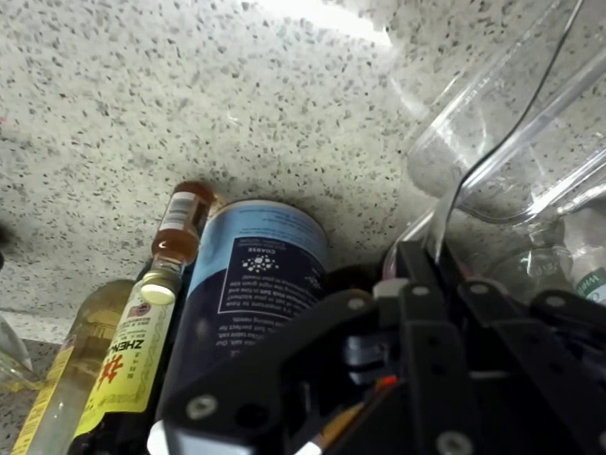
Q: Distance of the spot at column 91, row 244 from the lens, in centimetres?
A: 34.2 cm
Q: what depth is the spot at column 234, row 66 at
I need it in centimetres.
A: 23.4 cm
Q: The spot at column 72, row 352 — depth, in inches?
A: 13.3 in
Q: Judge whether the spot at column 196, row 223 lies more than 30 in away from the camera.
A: nope
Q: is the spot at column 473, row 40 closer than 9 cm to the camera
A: nope
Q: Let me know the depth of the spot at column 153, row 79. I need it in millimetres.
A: 243 mm
